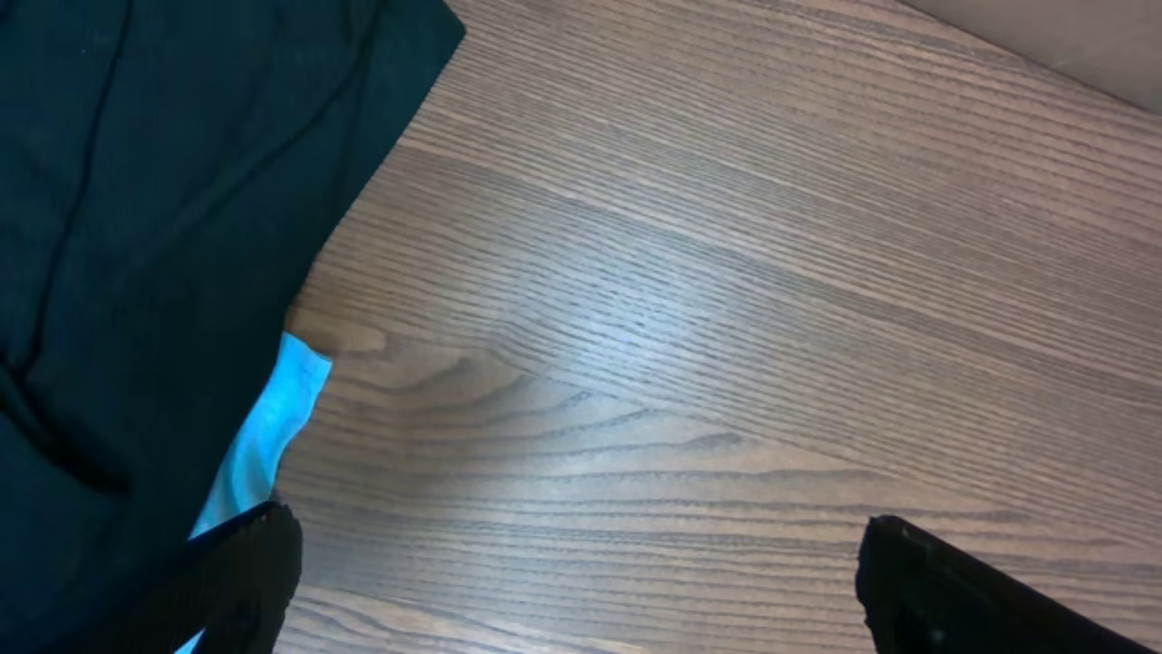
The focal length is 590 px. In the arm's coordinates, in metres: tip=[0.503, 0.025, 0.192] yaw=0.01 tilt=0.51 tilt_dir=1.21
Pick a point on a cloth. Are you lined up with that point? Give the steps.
Cloth: at (207, 115)
Where the gripper would land: (500, 402)
Gap right in the picture ≈ -0.125 m
Gap up in the picture ≈ 0.124 m
Picture right, in the arm's axes = (cos(yaw), sin(yaw)) = (cos(0.01), sin(0.01)) = (1.000, 0.010)
Picture up, in the arm's axes = (-sin(yaw), cos(yaw)) = (-0.010, 1.000)
Move = gap right × picture right + gap up × picture up = -0.125 × (1.000, 0.010) + 0.124 × (-0.010, 1.000) = (-0.126, 0.123) m
Goal = tip + move = (0.503, 0.025) + (-0.126, 0.123) = (0.377, 0.148) m
Length of the move = √((-0.126)² + 0.123²) = 0.176 m
Lined up (within 0.02 m)? 0.176 ≥ 0.02, so no
